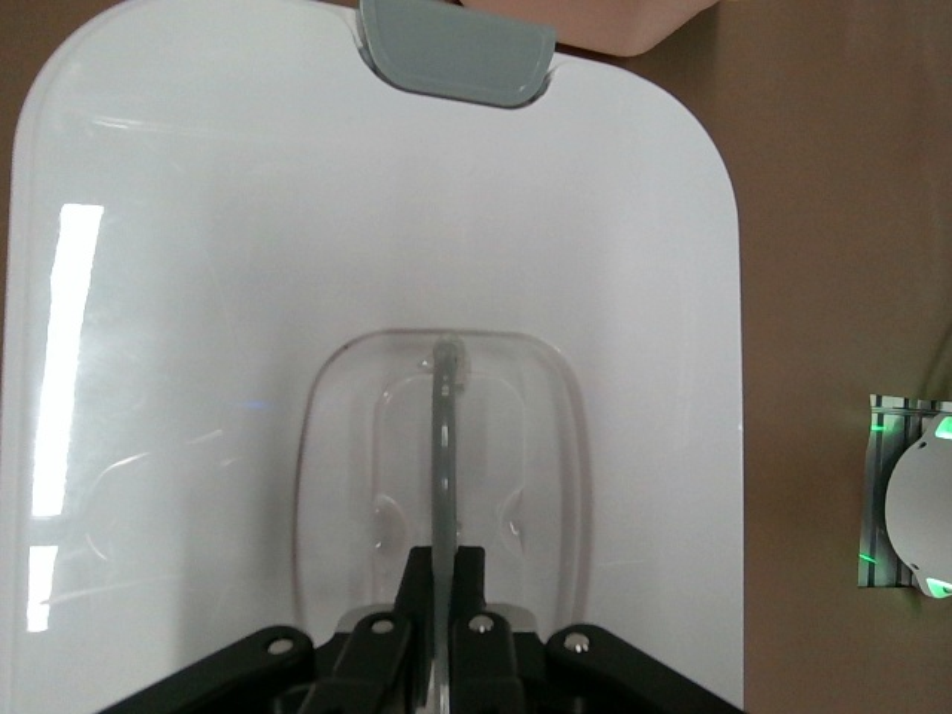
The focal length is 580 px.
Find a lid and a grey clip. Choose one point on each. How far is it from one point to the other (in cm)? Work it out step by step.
Lid: pixel (223, 298), depth ≈ 19.3 cm
Grey clip: pixel (455, 43), depth ≈ 20.7 cm
Gap in the image plane ≈ 12.1 cm
Depth gap = 20.7 - 19.3 = 1.4 cm
Distance = √(gap in the image plane² + depth gap²) = √(12.1² + 1.4²) = 12.2 cm
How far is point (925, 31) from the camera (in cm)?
59.5
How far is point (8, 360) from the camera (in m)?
0.162
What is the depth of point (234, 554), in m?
0.185
